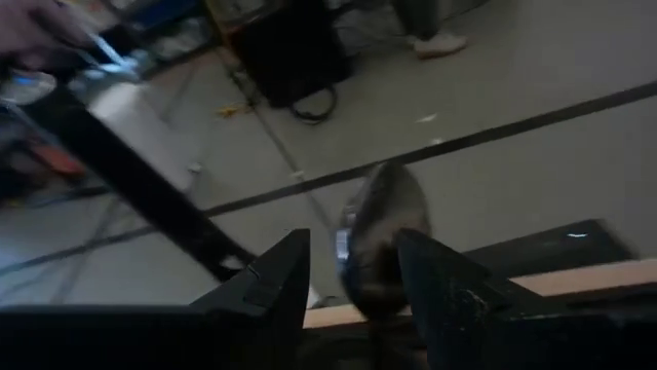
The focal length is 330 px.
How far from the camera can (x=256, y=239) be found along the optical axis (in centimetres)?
160.4

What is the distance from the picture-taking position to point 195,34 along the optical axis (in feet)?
11.977

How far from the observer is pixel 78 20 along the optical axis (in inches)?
160.71

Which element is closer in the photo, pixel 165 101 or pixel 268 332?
pixel 268 332

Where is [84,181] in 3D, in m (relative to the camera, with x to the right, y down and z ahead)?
(-2.173, -0.061, 2.908)

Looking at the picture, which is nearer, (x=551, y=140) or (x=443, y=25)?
(x=551, y=140)

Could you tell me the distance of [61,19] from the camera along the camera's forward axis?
159.05 inches

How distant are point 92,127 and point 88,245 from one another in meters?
1.730

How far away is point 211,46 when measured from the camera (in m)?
3.699

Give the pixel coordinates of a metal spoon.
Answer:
[379,227]

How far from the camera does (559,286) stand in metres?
0.220

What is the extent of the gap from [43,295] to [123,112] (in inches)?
52.28

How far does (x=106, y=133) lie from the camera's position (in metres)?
0.911

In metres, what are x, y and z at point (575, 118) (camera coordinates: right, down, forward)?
(0.990, -0.281, 1.332)

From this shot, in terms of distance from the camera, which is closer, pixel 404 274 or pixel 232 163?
pixel 404 274

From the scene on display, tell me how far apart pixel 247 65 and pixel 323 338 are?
194.2 cm

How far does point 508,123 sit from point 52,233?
126.59 inches

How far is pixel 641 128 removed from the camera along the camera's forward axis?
3.925 feet
